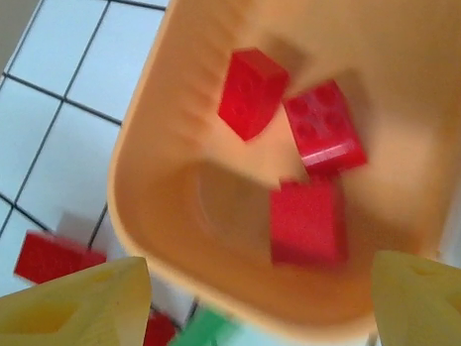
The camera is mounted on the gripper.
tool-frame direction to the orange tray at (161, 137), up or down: down
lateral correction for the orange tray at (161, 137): left
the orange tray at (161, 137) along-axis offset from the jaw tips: 5.4 in
